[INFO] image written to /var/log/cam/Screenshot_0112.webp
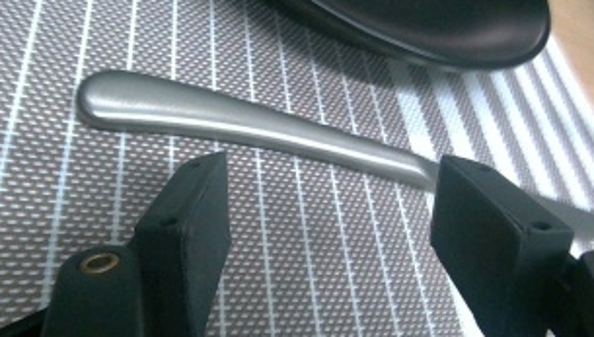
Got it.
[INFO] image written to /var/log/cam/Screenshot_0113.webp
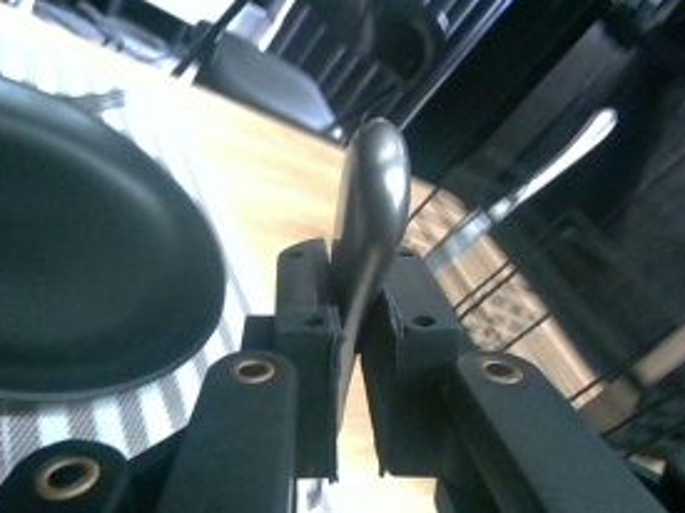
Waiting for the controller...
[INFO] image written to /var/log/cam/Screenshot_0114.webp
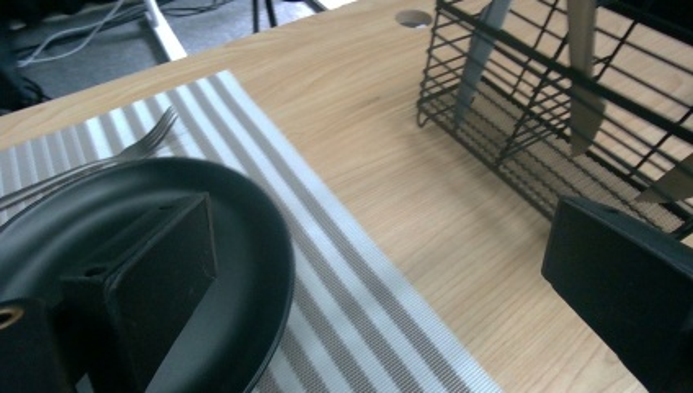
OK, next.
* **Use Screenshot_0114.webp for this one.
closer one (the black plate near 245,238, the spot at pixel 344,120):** black plate near 245,238
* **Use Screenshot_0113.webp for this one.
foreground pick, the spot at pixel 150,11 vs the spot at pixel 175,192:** spot at pixel 175,192
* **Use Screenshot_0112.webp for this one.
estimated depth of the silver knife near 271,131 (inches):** 5.3
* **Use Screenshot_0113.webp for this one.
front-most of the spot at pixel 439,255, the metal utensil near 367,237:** metal utensil near 367,237
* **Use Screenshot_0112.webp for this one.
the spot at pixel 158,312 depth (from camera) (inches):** 2.8
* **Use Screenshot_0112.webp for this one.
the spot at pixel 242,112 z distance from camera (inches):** 5.2
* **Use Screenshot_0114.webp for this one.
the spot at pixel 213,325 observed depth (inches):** 8.8
